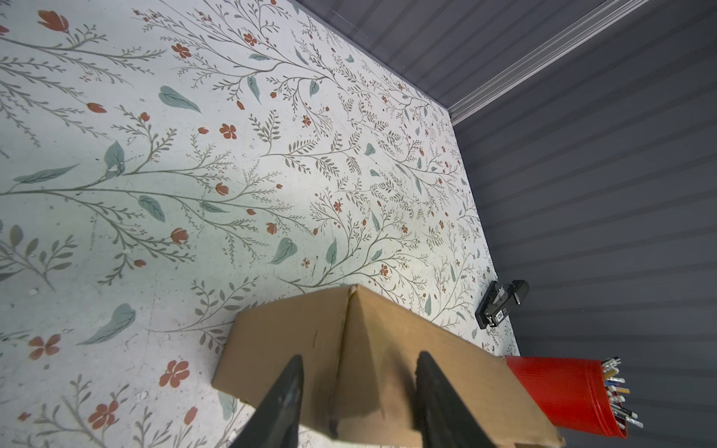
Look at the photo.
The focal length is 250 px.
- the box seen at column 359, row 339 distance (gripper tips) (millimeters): 15
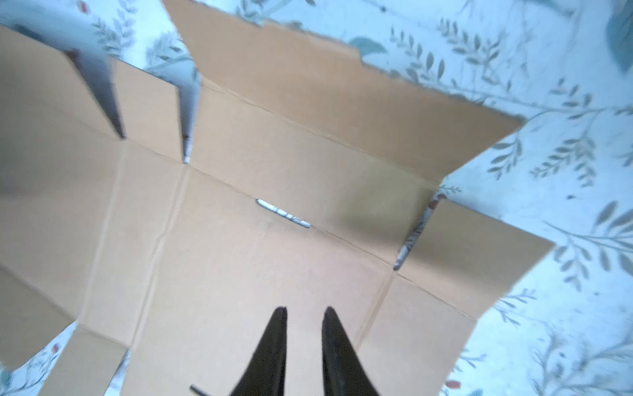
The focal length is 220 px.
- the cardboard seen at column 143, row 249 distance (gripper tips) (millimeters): 148
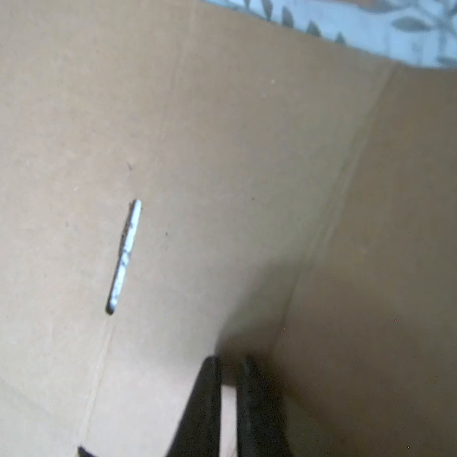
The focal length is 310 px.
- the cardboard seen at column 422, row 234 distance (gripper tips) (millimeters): 66
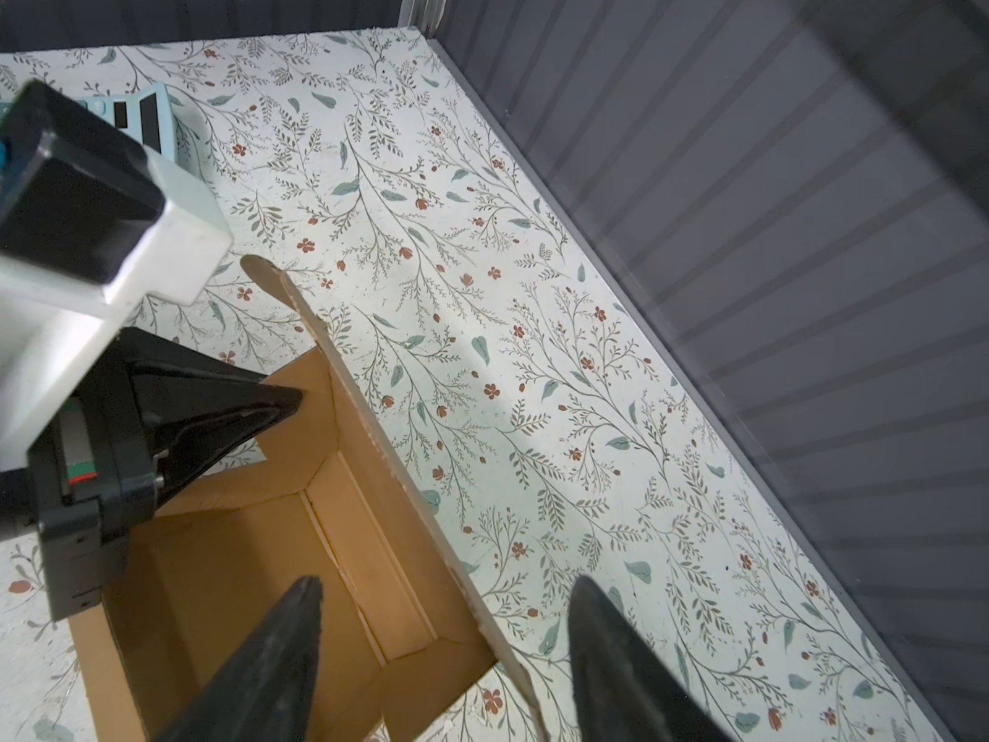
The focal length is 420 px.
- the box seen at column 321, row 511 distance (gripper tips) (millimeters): 243
